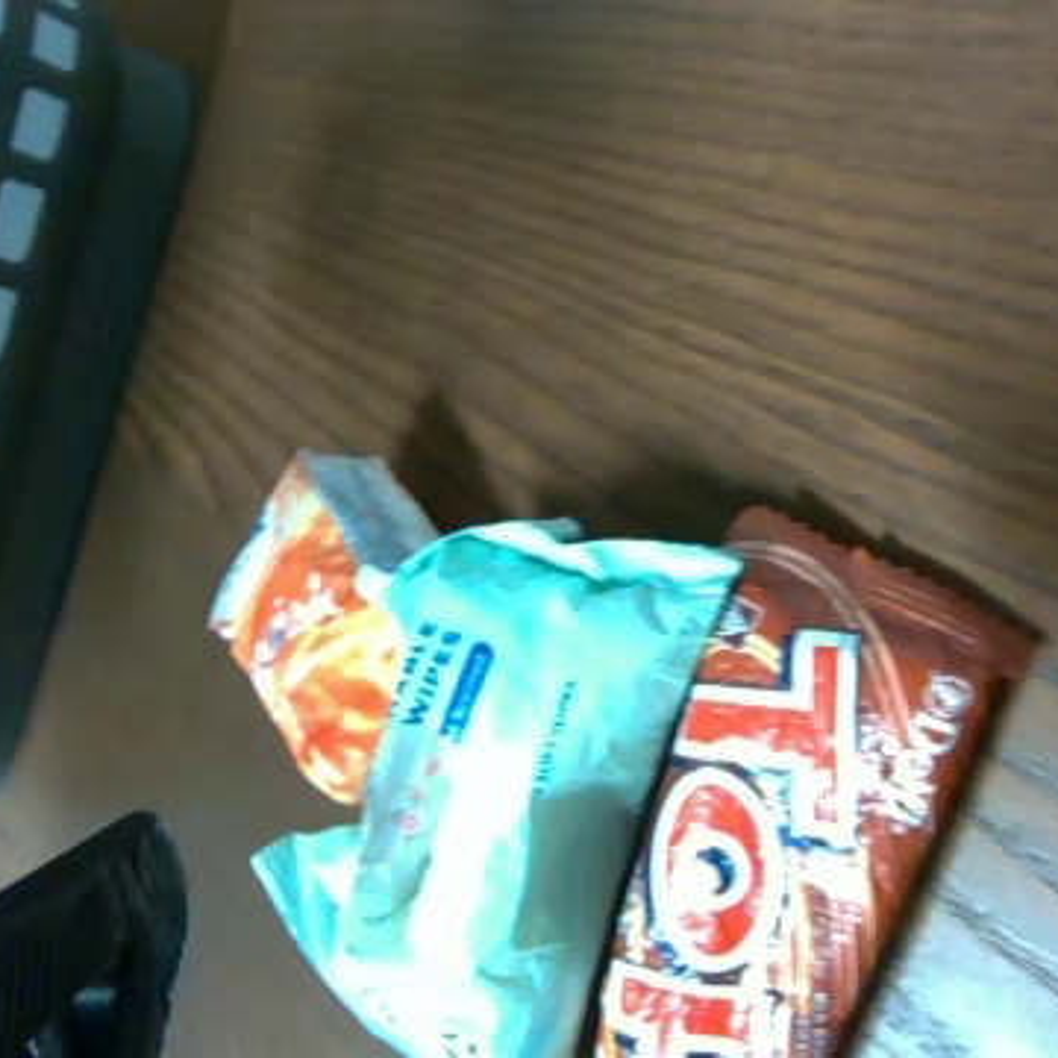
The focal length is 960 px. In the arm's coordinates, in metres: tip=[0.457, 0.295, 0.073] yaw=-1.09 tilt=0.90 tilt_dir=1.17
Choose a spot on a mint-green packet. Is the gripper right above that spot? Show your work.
Mint-green packet: at (445, 897)
Going straight down, the gripper lands at: (884, 831)
Gap right in the image ~ -0.073 m
Gap up in the image ~ -0.014 m
Image right, in the arm's axes = (cos(yaw), sin(yaw)) = (cos(-1.09), sin(-1.09)) = (0.462, -0.887)
Image up, in the arm's axes = (-sin(yaw), cos(yaw)) = (0.887, 0.462)
Move = gap right * image right + gap up * image up = -0.073 * (0.462, -0.887) + (-0.014) * (0.887, 0.462) = (-0.046, 0.058) m
New position = tip + move = (0.457, 0.295) + (-0.046, 0.058) = (0.411, 0.353) m
Distance to move = sqrt((-0.046)**2 + 0.058**2) = 0.074 m
Lined up (within 0.02 m)? 0.074 >= 0.02, so no
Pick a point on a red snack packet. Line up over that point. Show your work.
Red snack packet: at (856, 671)
Going straight down, the gripper lands at: (884, 831)
Gap right in the image ~ -0.002 m
Gap up in the image ~ 0.025 m
Image right, in the arm's axes = (cos(yaw), sin(yaw)) = (cos(-1.09), sin(-1.09)) = (0.462, -0.887)
Image up, in the arm's axes = (-sin(yaw), cos(yaw)) = (0.887, 0.462)
Move = gap right * image right + gap up * image up = -0.002 * (0.462, -0.887) + 0.025 * (0.887, 0.462) = (0.021, 0.013) m
New position = tip + move = (0.457, 0.295) + (0.021, 0.013) = (0.478, 0.308) m
Distance to move = sqrt(0.021**2 + 0.013**2) = 0.025 m
Lined up before moving (within 0.02 m)? 0.025 >= 0.02, so no
